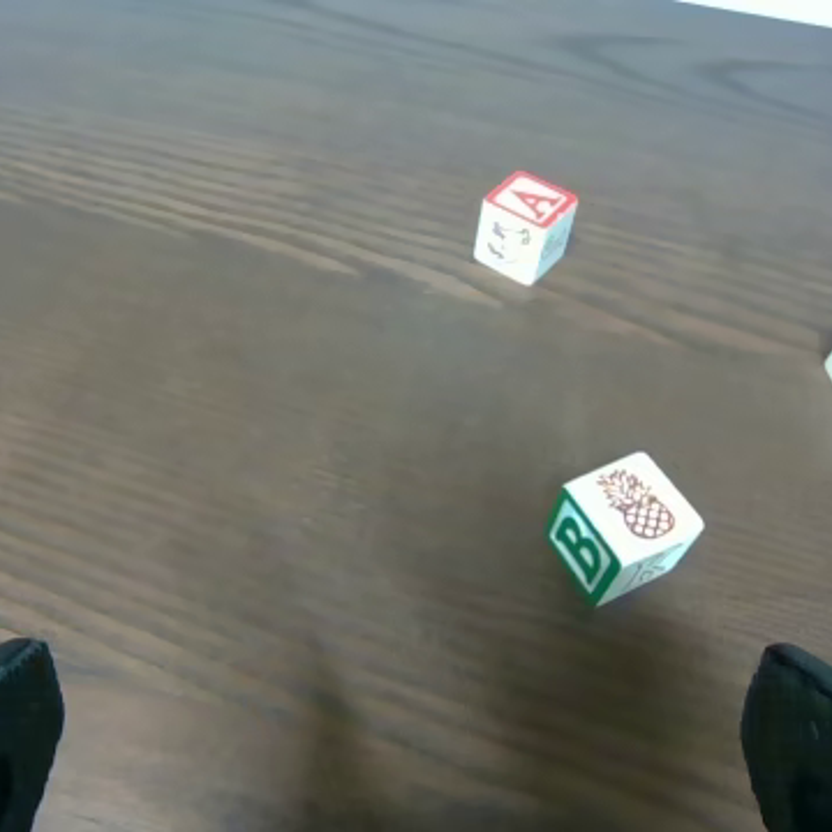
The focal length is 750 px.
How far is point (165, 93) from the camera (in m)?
0.395
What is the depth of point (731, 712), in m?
0.211
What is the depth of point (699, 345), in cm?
30.2
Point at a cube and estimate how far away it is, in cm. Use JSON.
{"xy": [625, 521], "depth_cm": 21.2}
